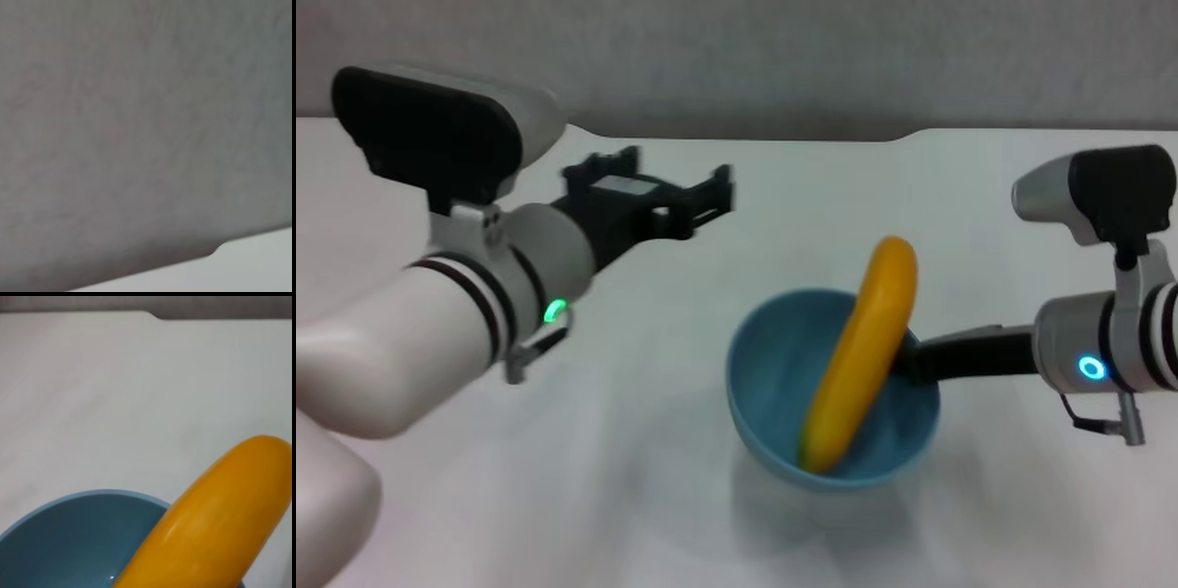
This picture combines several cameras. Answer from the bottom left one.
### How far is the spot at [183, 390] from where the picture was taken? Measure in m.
0.436 meters.

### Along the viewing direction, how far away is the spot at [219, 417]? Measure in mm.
It's roughly 386 millimeters from the lens.

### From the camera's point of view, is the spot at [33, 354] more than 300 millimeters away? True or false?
True.

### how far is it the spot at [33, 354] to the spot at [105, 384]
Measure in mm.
Roughly 199 millimeters.

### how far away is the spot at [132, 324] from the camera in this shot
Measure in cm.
Somewhere near 58.8 centimeters.

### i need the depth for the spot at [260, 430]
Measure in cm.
35.6 centimeters or so.

